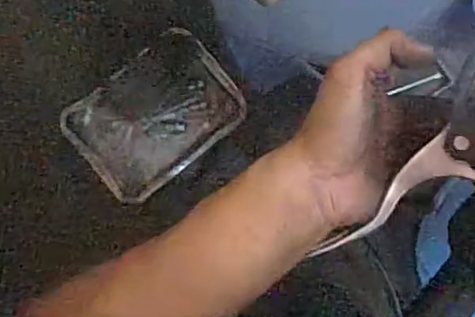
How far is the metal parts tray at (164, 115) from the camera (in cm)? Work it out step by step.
Edge pixels: (90, 165), (220, 64)
Physical span ≈ 36.2 cm
Apparent span = sqrt((220 - 90)^2 + (165 - 64)^2) = 165 px
Focal length ≈ 580 px
Distance = focal length * physical span / apparent span = 580 * 36.2 / 165 = 127.2 cm
